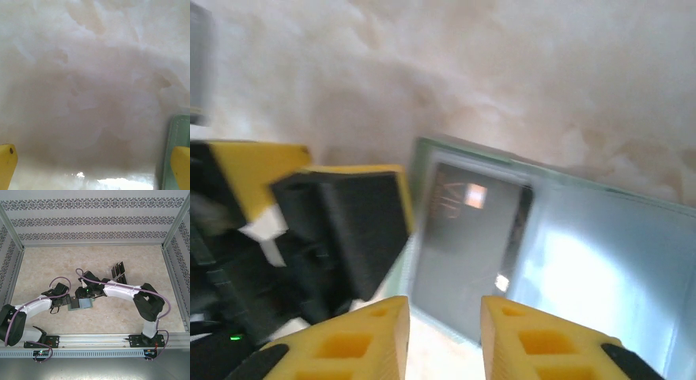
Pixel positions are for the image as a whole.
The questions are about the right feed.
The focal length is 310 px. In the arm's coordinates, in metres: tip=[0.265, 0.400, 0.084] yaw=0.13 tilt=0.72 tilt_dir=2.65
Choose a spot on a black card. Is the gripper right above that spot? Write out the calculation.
Black card: pixel (467, 229)
Spot straight below the gripper: (525, 261)
Error right in the picture ~ -0.034 m
Error up in the picture ~ 0.011 m
Picture right, in the arm's axes = (cos(yaw), sin(yaw)) = (cos(0.13), sin(0.13)) = (0.992, 0.130)
Picture up, in the arm's axes = (-sin(yaw), cos(yaw)) = (-0.130, 0.992)
Move = error right * picture right + error up * picture up = -0.034 * (0.992, 0.130) + 0.011 * (-0.130, 0.992) = (-0.035, 0.006) m
Goal = tip + move = (0.265, 0.400) + (-0.035, 0.006) = (0.230, 0.406) m
Length of the move = sqrt((-0.035)**2 + 0.006**2) = 0.036 m
Lined up (within 0.02 m)? 0.036 >= 0.02, so no
